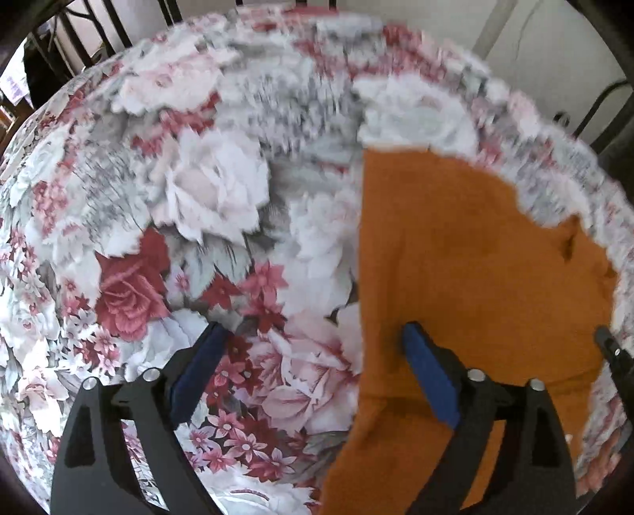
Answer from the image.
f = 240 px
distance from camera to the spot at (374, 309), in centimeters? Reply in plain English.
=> The camera sees the spot at (374, 309) at a depth of 11.8 centimeters.
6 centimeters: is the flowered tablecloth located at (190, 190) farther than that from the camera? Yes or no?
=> Yes.
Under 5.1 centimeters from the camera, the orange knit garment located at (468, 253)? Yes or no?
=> No.
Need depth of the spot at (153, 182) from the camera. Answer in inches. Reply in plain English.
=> Seen from the camera, the spot at (153, 182) lies at a depth of 4.9 inches.
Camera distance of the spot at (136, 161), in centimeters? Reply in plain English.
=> The distance from the camera to the spot at (136, 161) is 12.2 centimeters.
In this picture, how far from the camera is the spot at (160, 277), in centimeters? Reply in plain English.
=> The camera is separated from the spot at (160, 277) by 12.3 centimeters.
